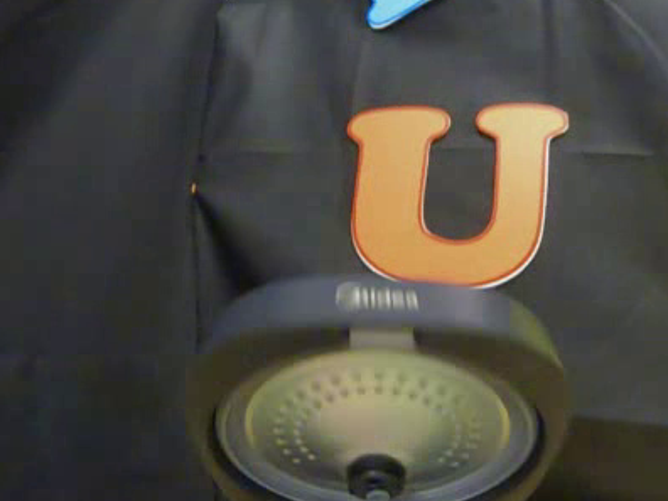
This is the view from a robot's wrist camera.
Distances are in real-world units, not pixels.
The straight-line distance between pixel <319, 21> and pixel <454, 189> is 16.9 inches.
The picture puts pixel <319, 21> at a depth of 32.8 inches.
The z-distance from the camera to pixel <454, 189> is 26.7 inches.
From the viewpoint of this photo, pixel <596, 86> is 23.4 inches away.
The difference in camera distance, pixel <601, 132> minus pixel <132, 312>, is -7.7 inches.
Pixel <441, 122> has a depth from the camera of 27.7 inches.
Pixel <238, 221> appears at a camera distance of 31.4 inches.
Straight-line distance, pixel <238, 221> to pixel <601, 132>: 20.6 inches.
